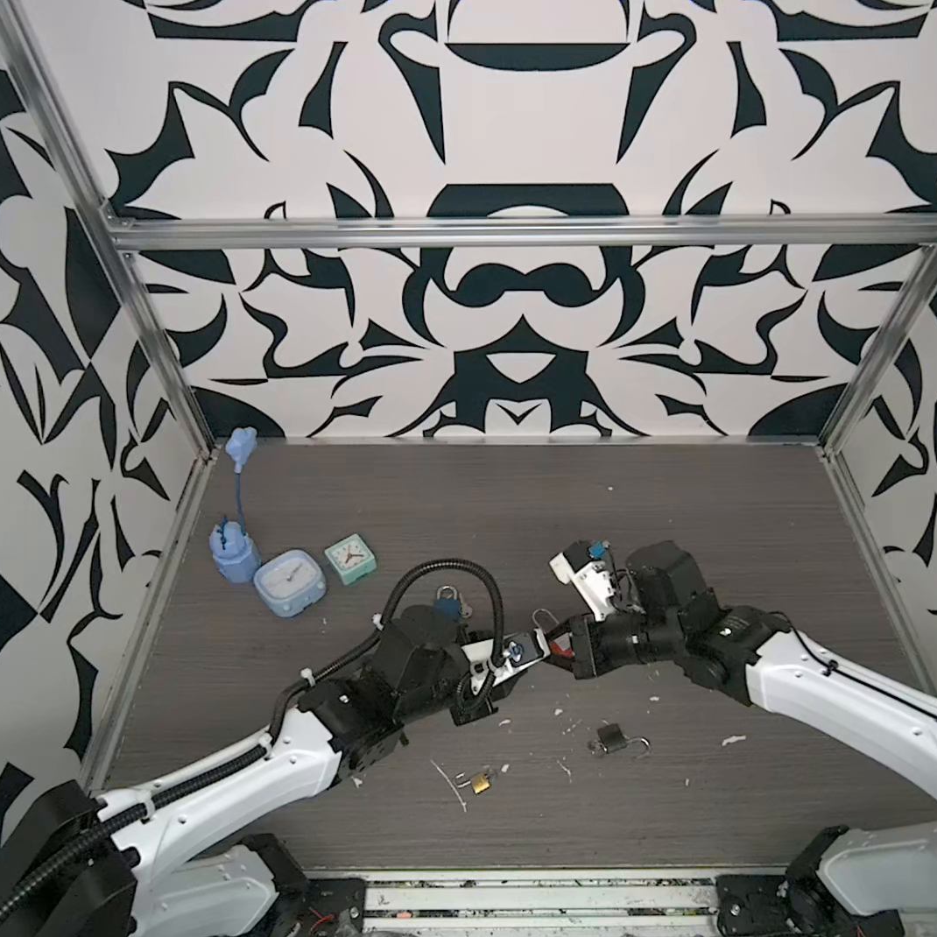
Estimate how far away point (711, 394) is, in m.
1.22
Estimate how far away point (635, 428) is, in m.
1.29
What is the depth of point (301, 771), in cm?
53.8
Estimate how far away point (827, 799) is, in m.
0.83
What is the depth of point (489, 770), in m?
0.86
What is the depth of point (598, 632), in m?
0.72
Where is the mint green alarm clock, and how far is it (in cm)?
(351, 555), 104.9 cm
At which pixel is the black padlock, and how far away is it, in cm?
(611, 737), 88.5 cm
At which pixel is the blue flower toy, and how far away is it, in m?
(236, 558), 0.999 m
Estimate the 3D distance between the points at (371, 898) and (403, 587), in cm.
42.7
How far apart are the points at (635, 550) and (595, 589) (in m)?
0.08
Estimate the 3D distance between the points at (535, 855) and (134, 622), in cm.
71.1
